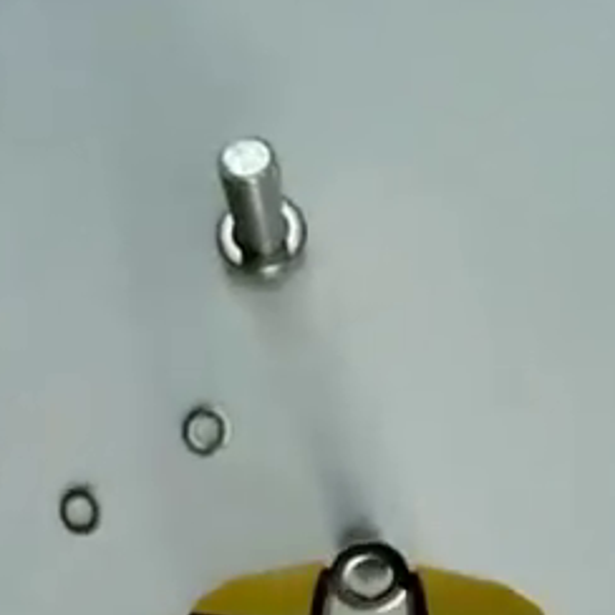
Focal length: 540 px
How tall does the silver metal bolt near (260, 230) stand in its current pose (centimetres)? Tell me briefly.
In this pose, the height of the silver metal bolt near (260, 230) is 6.7 cm.
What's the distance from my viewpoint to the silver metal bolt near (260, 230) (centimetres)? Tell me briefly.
Measured from the camera, the silver metal bolt near (260, 230) is 18.5 cm away.
